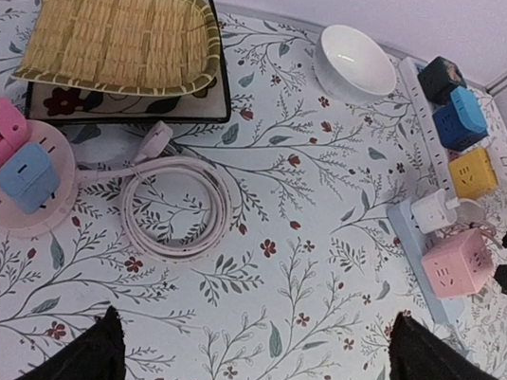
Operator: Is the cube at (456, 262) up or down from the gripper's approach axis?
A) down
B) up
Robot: A) down
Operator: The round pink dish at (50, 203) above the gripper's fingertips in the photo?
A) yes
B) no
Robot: A) yes
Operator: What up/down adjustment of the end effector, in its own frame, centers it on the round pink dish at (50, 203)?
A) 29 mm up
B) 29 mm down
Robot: B) 29 mm down
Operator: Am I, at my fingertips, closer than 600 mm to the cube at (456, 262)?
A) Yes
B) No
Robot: A) Yes
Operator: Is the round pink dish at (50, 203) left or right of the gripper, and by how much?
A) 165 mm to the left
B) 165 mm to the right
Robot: A) 165 mm to the left
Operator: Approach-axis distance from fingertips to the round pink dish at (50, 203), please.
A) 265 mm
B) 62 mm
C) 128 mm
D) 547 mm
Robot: C) 128 mm
